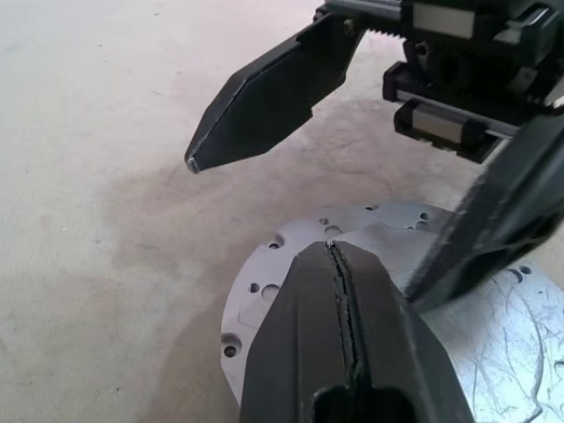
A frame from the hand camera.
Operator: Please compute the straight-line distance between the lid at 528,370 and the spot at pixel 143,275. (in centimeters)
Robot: 11.7 cm.
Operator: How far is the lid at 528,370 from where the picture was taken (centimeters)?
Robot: 9.9 cm.
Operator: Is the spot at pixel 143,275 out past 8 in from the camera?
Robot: No.
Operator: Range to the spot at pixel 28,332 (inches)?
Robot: 5.0 in.
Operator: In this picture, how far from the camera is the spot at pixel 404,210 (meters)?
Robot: 0.138 m.
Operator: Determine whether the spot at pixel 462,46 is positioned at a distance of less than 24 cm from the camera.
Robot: Yes.
